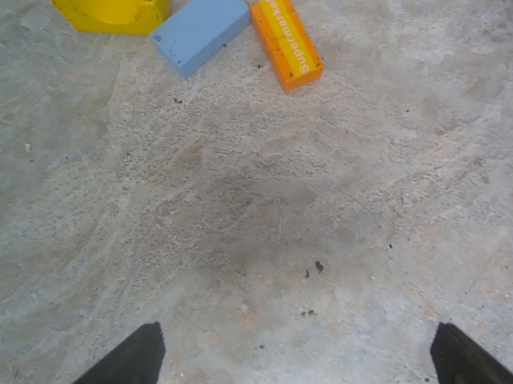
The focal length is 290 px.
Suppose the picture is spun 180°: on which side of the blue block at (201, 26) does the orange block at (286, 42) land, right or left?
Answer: left
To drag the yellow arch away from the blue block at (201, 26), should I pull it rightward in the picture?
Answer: no
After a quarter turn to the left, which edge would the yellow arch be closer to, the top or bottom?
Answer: bottom
